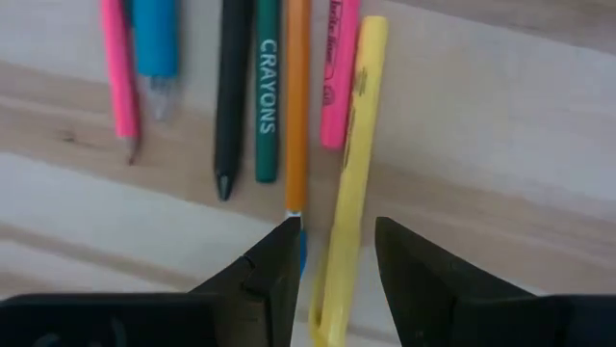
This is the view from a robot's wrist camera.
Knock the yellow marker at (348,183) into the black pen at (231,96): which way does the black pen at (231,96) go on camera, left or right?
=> left
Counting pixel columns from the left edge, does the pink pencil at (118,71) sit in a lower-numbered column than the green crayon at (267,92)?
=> yes
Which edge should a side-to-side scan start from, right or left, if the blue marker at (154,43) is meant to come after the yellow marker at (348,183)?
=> right
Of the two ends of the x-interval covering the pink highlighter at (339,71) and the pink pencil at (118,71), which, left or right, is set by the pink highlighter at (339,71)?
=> right
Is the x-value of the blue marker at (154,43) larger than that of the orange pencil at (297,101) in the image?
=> no
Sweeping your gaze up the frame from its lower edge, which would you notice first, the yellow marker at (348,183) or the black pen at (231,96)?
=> the yellow marker
